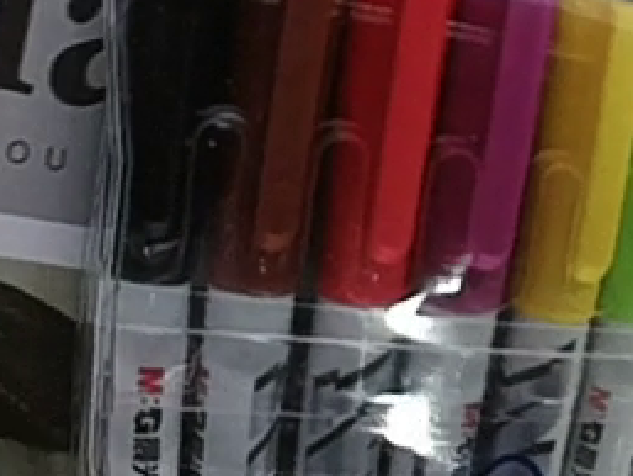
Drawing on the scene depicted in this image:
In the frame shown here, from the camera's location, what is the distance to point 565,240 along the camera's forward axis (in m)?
0.09

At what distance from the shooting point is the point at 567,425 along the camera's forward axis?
0.315 ft

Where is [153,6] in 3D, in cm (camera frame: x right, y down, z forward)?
(-1.7, -2.3, 8.1)

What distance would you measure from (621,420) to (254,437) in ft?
0.15

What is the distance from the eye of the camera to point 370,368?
9.0 cm

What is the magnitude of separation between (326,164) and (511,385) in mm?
33

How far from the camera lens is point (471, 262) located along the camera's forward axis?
8.9cm

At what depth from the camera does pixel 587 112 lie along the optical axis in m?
0.09

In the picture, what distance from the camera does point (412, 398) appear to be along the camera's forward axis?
0.09m

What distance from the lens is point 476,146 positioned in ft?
0.28

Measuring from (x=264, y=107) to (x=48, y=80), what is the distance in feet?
0.09

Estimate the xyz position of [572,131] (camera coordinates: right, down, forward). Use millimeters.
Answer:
(28, -11, 88)

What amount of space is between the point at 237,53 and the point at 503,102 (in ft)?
0.09

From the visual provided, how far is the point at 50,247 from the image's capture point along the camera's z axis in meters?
0.10

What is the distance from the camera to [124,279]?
8.5 cm

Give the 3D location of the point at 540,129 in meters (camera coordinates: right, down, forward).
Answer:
(0.024, -0.012, 0.088)
